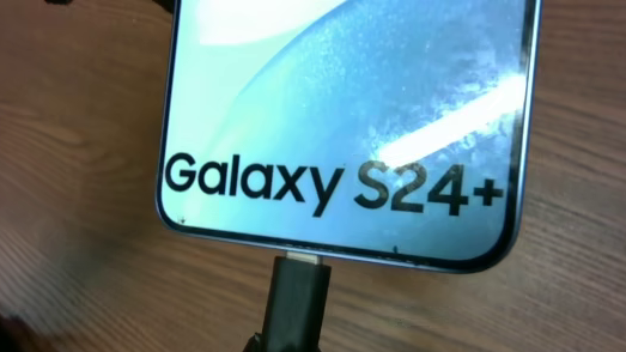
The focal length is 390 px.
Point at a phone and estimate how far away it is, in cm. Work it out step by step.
Pixel: (347, 120)
Edges: (166, 104), (527, 139)
Span in pixels = √((527 - 166)² + (139 - 104)²) = 363 px
Real span ≈ 7.1 cm
Depth = focal length × real span / span in pixels = 390 × 7.1 / 363 = 7.6 cm
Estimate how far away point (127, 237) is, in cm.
34.9
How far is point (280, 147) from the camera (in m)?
0.077
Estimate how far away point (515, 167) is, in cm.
6.6
